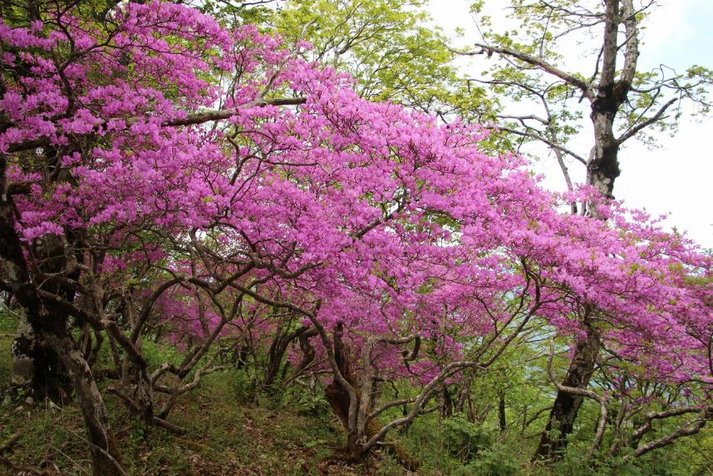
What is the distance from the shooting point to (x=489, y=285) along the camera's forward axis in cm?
826

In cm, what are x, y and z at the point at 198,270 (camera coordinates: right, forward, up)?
(-501, 1412, -104)

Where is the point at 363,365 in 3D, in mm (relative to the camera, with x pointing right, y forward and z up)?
(121, 7652, -2186)

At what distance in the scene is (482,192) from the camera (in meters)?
6.62

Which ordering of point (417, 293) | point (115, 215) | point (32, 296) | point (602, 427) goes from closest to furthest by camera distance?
point (32, 296) < point (115, 215) < point (602, 427) < point (417, 293)

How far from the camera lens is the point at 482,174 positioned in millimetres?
6867

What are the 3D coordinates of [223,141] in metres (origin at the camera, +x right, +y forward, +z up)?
(-2.35, 7.92, 1.70)

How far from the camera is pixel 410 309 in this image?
938 centimetres

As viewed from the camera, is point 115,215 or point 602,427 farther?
point 602,427

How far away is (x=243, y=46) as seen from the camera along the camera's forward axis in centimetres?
852

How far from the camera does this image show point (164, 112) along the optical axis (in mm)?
5324

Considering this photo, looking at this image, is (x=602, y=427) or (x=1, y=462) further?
(x=602, y=427)

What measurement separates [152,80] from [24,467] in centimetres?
536

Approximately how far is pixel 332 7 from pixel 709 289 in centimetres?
1472

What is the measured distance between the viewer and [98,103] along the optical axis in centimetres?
556

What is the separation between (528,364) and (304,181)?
363 inches

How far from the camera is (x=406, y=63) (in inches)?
688

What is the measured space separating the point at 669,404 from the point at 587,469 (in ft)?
10.8

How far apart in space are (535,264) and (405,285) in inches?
81.7

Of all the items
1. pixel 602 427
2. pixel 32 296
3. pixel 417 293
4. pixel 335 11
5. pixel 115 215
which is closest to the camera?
pixel 32 296

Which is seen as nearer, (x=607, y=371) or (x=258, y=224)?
(x=258, y=224)

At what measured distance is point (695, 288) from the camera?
25.8ft

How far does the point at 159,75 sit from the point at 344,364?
5.55 m
